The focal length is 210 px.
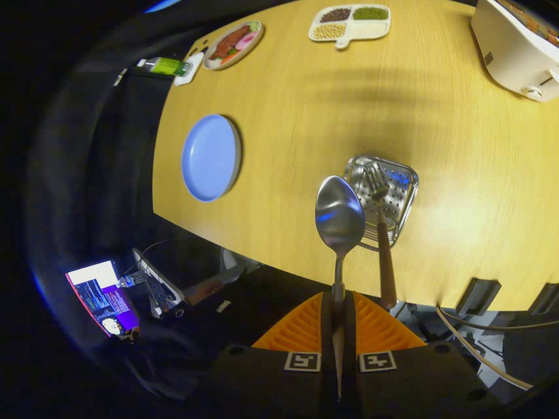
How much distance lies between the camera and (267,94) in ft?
1.187

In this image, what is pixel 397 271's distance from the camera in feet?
0.883

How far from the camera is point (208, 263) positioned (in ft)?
5.271

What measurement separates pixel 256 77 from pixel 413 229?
1.453 ft

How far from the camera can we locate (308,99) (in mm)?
310

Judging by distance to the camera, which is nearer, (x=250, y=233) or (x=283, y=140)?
(x=283, y=140)

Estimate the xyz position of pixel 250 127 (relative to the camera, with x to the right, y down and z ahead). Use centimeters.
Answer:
(-6.5, -18.1, 39.4)

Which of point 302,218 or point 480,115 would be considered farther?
point 302,218

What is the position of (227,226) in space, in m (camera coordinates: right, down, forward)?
(-0.116, 0.042, 0.467)

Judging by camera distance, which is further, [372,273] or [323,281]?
[323,281]

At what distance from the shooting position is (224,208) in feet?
1.526

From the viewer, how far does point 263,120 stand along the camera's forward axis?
374 millimetres

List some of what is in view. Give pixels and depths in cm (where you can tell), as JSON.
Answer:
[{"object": "spoon", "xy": [339, 215]}, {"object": "white appliance", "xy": [525, 49]}, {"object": "worktop", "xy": [479, 183], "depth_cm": 17.5}, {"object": "blue plate", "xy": [210, 157], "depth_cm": 45.7}, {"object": "lit screen", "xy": [102, 296]}, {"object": "wire cutlery holder", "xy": [397, 189]}]

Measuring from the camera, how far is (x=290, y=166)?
0.351 metres

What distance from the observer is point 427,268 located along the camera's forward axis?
0.789 feet

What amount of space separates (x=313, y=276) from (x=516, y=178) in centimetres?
36.2

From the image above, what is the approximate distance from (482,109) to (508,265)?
0.835 feet

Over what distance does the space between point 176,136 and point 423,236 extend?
26.52 inches
